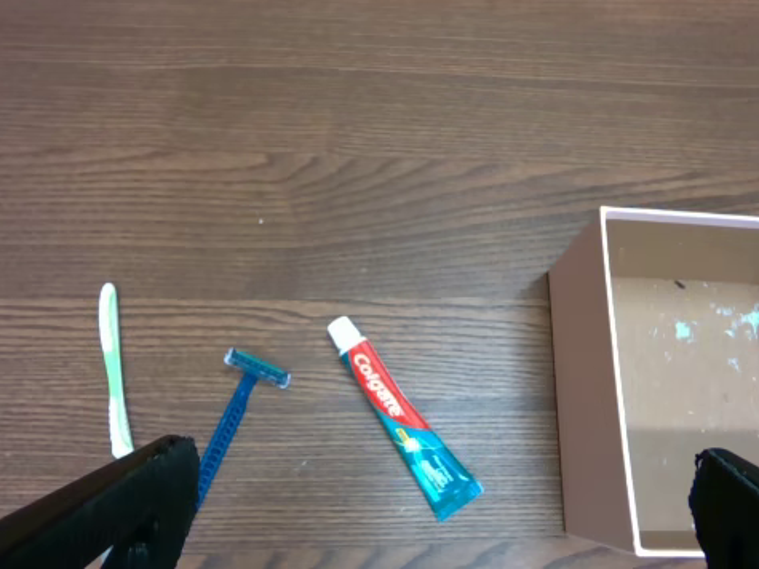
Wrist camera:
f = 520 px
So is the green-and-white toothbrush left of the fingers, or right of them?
Left
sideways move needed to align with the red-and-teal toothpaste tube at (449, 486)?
Right: 0.5 centimeters
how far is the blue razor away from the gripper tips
~26.3 centimeters
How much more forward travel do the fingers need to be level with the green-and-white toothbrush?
~23.6 centimeters
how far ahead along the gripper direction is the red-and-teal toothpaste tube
~16.5 centimeters
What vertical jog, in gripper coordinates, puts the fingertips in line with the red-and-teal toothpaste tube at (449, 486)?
Down: 18.6 centimeters
